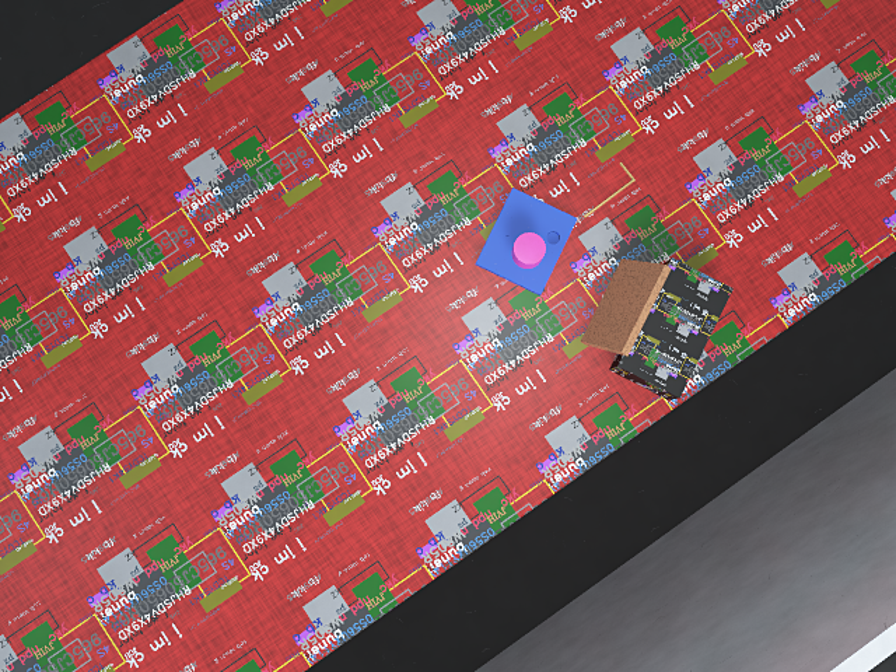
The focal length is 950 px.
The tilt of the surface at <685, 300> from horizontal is 0°.
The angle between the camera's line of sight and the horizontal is 84°.
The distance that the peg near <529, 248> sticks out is 0.030 meters.
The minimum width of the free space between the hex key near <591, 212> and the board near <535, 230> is 0.009 meters.
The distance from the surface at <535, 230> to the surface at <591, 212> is 0.070 meters.
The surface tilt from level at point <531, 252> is 0°.
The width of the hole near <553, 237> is 0.016 meters.
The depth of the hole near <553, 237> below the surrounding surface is 0.006 meters.
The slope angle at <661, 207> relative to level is 0°.
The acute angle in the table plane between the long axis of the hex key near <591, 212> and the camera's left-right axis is 37°.
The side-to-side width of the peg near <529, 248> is 0.036 meters.
